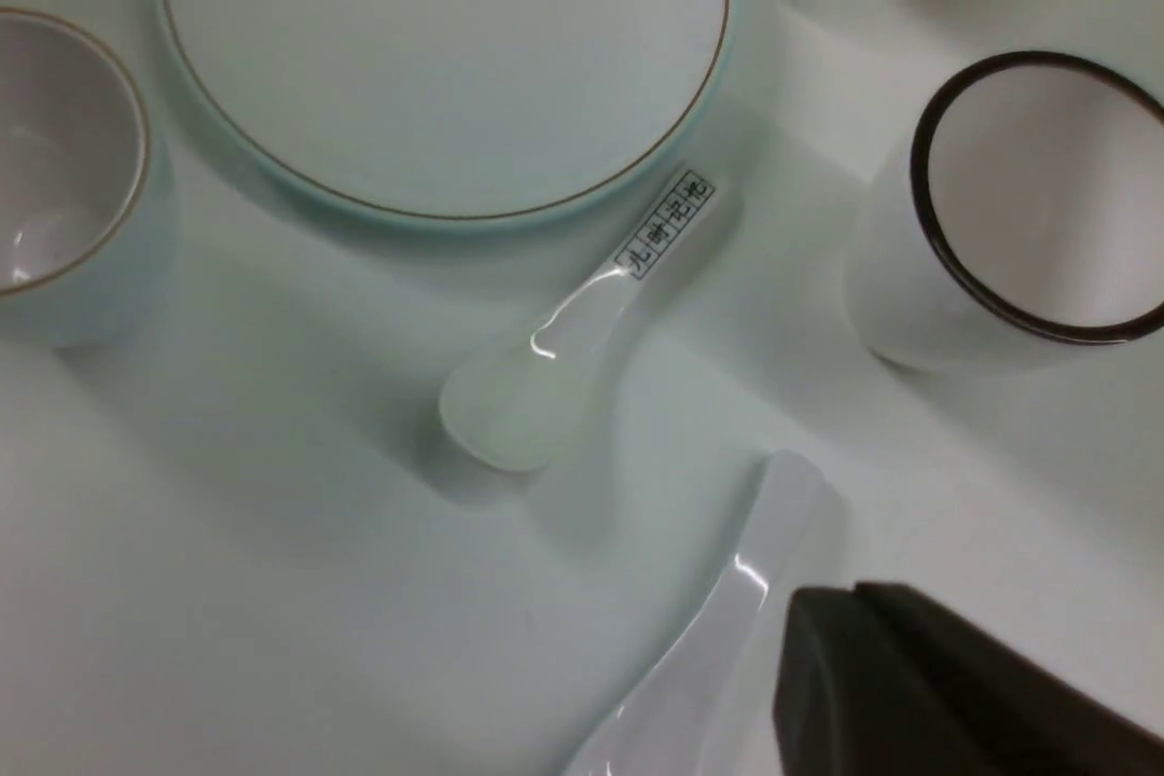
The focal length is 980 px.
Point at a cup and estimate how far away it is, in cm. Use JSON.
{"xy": [1008, 273], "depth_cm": 29.9}
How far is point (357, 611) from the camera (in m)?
0.28
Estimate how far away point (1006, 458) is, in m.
0.31
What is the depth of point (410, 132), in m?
0.30
